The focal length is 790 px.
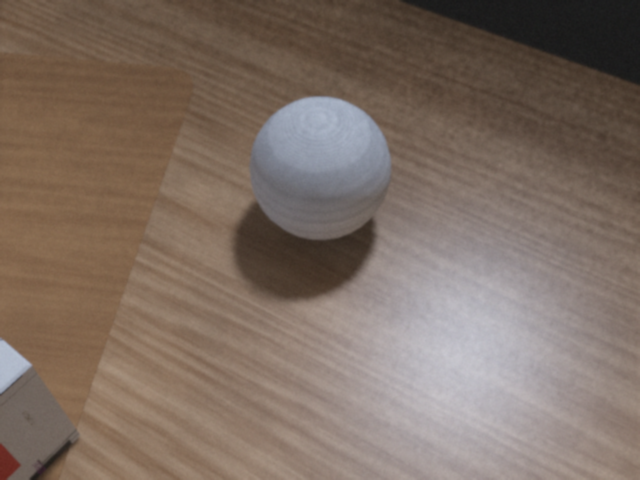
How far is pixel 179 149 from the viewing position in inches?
14.35

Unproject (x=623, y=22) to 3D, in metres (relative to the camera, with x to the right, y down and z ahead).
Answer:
(0.199, -0.143, 0.520)

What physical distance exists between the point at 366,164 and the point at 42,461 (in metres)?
0.155

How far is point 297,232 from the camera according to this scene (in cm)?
31.0

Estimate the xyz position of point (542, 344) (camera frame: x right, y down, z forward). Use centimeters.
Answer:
(8.5, 4.0, 30.2)

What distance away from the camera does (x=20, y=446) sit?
0.256m

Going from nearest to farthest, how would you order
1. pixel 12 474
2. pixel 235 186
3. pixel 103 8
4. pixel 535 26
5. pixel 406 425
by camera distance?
pixel 12 474 → pixel 406 425 → pixel 235 186 → pixel 103 8 → pixel 535 26

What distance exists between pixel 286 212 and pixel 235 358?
0.059 meters

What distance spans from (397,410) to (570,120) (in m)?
0.169

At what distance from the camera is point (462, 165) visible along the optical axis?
355 mm

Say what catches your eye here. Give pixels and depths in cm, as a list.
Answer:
- ball (320, 168): 29.0 cm

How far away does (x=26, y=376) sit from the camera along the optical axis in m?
0.239

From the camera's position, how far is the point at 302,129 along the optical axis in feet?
0.962

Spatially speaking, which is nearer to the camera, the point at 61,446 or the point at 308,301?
the point at 61,446

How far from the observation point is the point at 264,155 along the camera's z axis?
300 millimetres

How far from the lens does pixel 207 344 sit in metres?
0.305

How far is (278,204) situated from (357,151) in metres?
0.036

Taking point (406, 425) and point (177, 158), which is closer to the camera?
point (406, 425)
